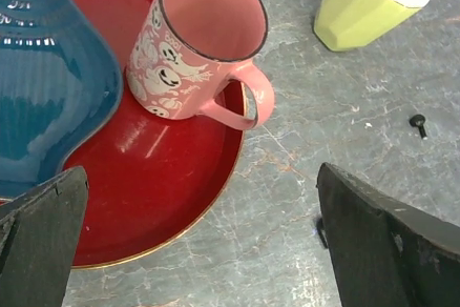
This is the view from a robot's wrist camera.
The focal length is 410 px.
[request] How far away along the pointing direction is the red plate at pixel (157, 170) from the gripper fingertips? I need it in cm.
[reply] roughly 11.8 cm
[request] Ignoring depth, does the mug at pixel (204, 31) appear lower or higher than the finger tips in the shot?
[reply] higher
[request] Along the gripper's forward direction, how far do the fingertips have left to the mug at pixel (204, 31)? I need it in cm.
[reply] roughly 19.5 cm
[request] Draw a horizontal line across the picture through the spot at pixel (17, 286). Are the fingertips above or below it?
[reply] above
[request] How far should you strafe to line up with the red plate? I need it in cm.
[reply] left by 4.2 cm
